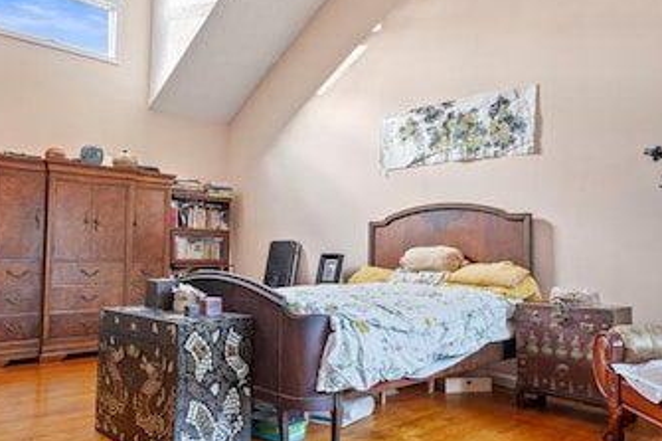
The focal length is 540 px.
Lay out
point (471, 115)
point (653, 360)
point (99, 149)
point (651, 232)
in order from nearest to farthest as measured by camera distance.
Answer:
point (653, 360)
point (651, 232)
point (471, 115)
point (99, 149)

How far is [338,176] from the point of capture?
16.8 feet

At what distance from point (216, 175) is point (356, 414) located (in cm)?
397

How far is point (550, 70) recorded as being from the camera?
12.4ft

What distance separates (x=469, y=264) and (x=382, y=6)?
252 centimetres

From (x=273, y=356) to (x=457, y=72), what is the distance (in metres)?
2.88

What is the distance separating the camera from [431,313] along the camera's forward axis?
112 inches

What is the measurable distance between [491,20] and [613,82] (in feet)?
3.54

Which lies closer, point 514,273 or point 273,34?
point 514,273

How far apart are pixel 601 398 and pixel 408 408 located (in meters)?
1.07

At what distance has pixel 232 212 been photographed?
6.13 m

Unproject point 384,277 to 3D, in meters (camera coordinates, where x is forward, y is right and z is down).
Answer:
(4.21, 0.41, 0.45)

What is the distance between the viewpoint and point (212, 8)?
4.95 m

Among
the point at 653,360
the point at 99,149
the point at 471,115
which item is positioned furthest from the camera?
the point at 99,149

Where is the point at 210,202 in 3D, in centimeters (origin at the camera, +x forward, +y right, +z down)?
(597, -136, -20)

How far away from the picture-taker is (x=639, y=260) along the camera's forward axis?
10.9 ft

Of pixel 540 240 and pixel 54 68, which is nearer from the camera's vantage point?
pixel 540 240

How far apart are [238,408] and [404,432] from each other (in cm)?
95

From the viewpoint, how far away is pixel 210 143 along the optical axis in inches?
244

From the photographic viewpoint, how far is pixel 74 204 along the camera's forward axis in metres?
4.60

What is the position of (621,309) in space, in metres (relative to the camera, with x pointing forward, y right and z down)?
(3.04, 1.63, 0.50)

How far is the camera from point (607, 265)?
343cm

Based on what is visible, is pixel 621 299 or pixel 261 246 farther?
pixel 261 246
